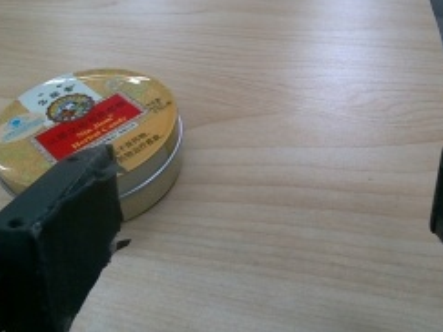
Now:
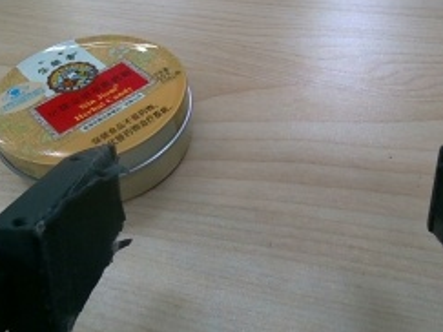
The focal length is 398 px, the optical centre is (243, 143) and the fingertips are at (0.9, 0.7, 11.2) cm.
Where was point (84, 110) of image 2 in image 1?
[81, 138]
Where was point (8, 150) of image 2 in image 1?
[8, 176]
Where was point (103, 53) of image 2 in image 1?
[99, 86]
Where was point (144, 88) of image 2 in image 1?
[138, 117]
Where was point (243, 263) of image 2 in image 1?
[230, 281]
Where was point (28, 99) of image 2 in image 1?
[28, 128]
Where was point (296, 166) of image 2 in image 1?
[281, 189]
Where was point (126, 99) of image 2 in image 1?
[120, 128]
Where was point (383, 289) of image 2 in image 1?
[362, 303]
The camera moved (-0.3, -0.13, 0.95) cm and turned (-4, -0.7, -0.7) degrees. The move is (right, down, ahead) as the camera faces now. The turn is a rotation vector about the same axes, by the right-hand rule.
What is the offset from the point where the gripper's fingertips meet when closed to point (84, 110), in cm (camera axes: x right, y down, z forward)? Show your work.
Match in image 1: (81, 138)
Lens distortion: small
Without the rotation = (81, 138) rotated by (4, 0.7, 0.7) degrees = (86, 108)
Disparity in x = 86 − 84 = 2 px, too small to triangulate
Depth ≈ 13.5 cm
Right of the camera = (x − centre x) × depth / focal length = (84 − 243) × 13.5 / 398 = -5.4 cm
Down from the camera = (y − centre y) × depth / focal length = (110 − 143) × 13.5 / 398 = -1.1 cm
Offset = (right, down, depth) − fingertips = (-5.4, -1.1, 13.5) − (0.9, 0.7, 11.2) = (-6.3, -1.8, 2.3) cm
Between the fingers? no
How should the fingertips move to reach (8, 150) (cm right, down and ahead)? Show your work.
Match in image 1: (8, 176)
Lens distortion: small
Without the rotation = (8, 176) rotated by (4, 0.7, 0.7) degrees = (15, 145)
Disparity in x = 15 − 8 = 7 px, too small to triangulate
Depth ≈ 12.3 cm
Right of the camera = (x − centre x) × depth / focal length = (8 − 243) × 12.3 / 398 = -7.3 cm
Down from the camera = (y − centre y) × depth / focal length = (150 − 143) × 12.3 / 398 = 0.2 cm
Offset = (right, down, depth) − fingertips = (-7.3, 0.2, 12.3) − (0.9, 0.7, 11.2) = (-8.2, -0.5, 1.1) cm
Between the fingers? no
